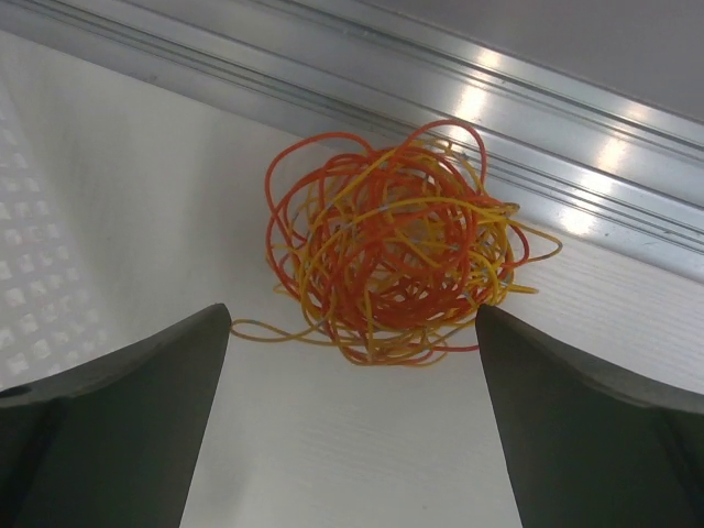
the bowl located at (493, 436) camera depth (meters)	Not in this picture.
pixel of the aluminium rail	(495, 99)
